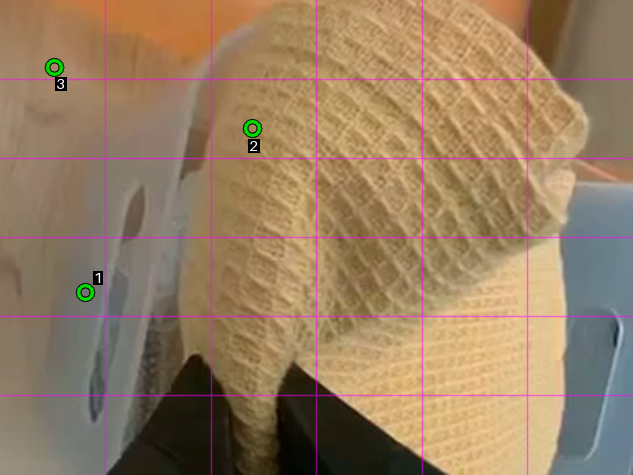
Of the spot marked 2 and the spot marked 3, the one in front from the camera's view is the spot marked 2.
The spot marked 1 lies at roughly 0.204 m from the camera.
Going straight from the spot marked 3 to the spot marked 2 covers 0.133 m.
